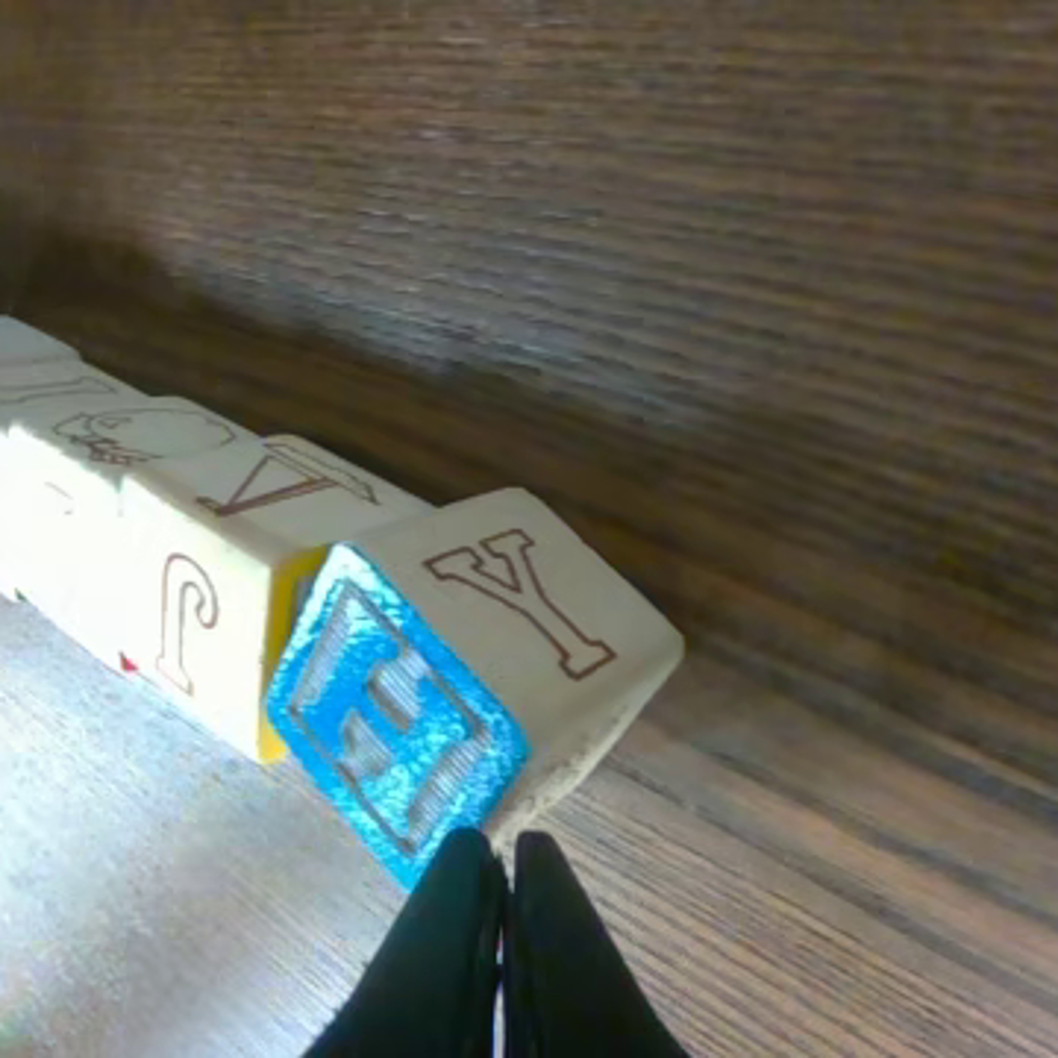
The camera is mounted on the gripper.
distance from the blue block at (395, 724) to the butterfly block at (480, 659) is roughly 13 mm
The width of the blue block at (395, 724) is 30 mm.
